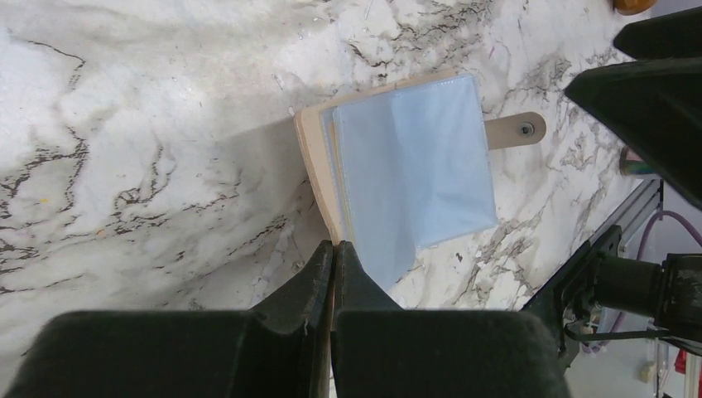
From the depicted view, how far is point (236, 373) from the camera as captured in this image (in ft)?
0.104

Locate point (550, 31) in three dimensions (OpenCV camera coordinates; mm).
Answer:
(180, -158, 326)

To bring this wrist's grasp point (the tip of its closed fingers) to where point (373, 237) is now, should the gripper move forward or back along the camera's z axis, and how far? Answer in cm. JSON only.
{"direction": "forward", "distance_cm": 2.4}

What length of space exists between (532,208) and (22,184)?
1.151ft

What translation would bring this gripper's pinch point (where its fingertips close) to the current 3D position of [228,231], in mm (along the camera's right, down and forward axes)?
(-47, -7, 5)

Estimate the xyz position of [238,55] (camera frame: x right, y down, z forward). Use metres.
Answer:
(-0.049, -0.062, 0.150)

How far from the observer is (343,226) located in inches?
6.19

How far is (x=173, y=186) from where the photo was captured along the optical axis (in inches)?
5.47

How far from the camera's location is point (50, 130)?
11.4 cm

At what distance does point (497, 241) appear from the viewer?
11.80 inches

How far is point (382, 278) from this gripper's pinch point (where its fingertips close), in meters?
0.043

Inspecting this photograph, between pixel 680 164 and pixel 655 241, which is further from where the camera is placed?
pixel 655 241

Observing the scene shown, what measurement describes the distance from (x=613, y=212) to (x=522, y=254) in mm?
261

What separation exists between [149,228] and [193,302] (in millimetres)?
36

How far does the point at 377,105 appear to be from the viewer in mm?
171

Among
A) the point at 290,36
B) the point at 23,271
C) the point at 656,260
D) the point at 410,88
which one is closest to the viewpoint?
the point at 23,271

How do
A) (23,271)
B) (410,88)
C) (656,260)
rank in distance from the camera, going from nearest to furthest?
(23,271) → (410,88) → (656,260)

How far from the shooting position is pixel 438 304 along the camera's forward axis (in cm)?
25.5

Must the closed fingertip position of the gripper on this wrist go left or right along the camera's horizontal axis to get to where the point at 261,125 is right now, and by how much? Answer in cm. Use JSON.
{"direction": "left", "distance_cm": 3.4}

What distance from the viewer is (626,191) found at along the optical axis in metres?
0.520

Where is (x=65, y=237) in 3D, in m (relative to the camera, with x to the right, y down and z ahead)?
(-0.097, 0.011, 0.119)

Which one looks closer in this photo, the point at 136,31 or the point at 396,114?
the point at 136,31

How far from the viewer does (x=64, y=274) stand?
4.72 inches

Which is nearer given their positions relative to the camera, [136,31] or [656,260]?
[136,31]

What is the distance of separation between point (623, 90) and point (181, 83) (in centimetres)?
18.8

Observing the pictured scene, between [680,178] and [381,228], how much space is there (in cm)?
13.2

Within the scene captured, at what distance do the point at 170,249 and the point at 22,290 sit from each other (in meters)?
0.044
